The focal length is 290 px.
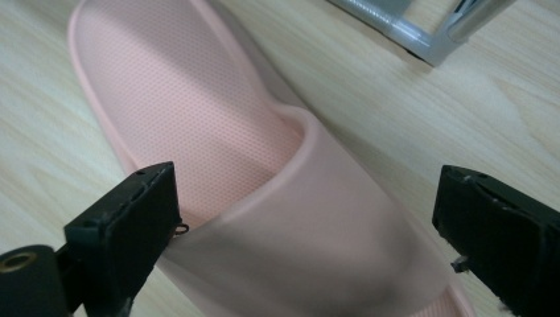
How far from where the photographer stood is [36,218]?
0.583 ft

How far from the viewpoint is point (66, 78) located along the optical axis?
0.182 meters

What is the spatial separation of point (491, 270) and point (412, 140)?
0.336 ft

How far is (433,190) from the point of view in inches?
6.40

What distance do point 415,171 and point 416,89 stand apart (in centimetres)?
4.7

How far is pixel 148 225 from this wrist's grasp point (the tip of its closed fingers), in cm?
5.8

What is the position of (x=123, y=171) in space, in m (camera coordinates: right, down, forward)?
(-0.095, 0.008, 0.174)

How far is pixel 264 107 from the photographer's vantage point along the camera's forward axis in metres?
0.162

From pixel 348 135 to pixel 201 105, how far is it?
0.281 feet

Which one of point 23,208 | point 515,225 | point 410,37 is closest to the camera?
point 515,225

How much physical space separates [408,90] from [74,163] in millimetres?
208

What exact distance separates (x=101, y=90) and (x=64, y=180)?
2.45 inches

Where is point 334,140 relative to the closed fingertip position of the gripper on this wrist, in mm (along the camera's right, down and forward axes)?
(21, -16, 45)

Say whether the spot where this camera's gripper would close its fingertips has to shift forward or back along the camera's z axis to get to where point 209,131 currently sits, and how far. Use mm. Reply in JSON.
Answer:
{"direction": "forward", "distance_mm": 51}

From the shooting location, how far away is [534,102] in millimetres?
160

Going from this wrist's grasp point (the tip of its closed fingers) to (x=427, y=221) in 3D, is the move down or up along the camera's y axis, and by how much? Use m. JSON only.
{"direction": "down", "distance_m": 0.029}

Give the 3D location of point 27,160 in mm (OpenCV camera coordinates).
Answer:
(-161, 1, 181)

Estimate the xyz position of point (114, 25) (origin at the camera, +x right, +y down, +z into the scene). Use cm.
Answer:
(-9.4, -7.6, 16.2)

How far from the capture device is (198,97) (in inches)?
6.37

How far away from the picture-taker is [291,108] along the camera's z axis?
15.5cm

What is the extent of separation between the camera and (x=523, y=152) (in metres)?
0.160

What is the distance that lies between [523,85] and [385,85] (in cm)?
7.7

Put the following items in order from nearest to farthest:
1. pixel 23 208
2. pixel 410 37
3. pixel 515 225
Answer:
pixel 515 225 → pixel 410 37 → pixel 23 208

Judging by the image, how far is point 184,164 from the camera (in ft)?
0.543

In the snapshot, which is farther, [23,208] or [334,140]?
[23,208]

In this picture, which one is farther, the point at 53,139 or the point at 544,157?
the point at 53,139

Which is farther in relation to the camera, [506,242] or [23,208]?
[23,208]
